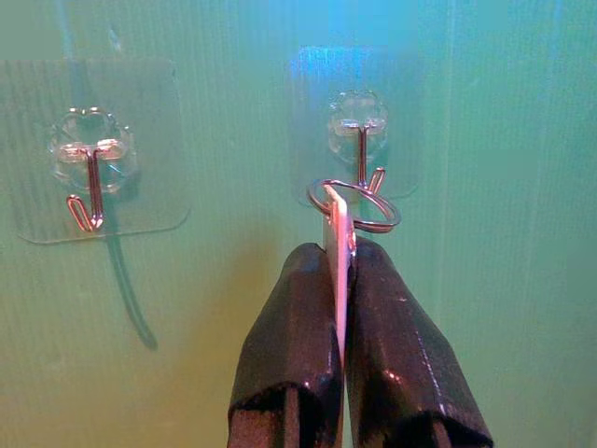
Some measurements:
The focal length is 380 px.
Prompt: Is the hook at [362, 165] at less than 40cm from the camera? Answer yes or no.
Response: yes

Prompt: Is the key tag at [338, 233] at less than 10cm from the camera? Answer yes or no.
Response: yes

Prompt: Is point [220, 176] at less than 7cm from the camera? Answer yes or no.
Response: no

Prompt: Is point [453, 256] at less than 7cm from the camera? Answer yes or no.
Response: no

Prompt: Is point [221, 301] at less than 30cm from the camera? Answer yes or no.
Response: yes

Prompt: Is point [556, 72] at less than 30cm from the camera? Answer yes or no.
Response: yes

